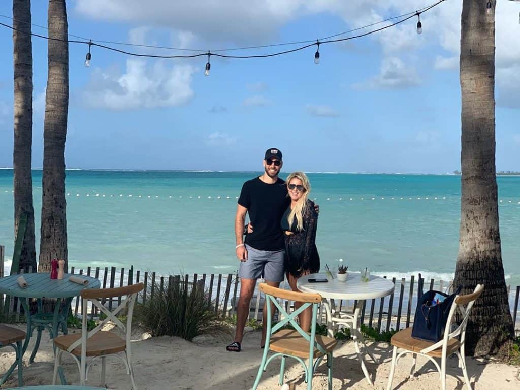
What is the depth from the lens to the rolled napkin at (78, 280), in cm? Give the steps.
Edges: (68, 278), (88, 283)
Actual size parallel to the image plane ≈ 17.3 cm
Size in pixels = √((88 − 68)² + (283 − 278)²) = 21 px
Focal length ≈ 540 px
Distance = focal length × actual size / size in pixels = 540 × 17.3 / 21 = 444.9 cm
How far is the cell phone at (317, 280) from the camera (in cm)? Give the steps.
Edges: (307, 280), (327, 280)
Actual size parallel to the image plane ≈ 17.8 cm
Size in pixels = 327 − 307 = 20 px
Distance = focal length × actual size / size in pixels = 540 × 17.8 / 20 = 480.6 cm
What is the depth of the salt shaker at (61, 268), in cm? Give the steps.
Edges: (61, 259), (61, 279)
Actual size parallel to the image plane ≈ 17.5 cm
Size in pixels = 279 − 259 = 20 px
Distance = focal length × actual size / size in pixels = 540 × 17.5 / 20 = 472.5 cm
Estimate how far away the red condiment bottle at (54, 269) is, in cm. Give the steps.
Edges: (54, 258), (53, 279)
Actual size parallel to the image plane ≈ 18.5 cm
Size in pixels = √((54 − 53)² + (279 − 258)²) = 21 px
Distance = focal length × actual size / size in pixels = 540 × 18.5 / 21 = 475.7 cm
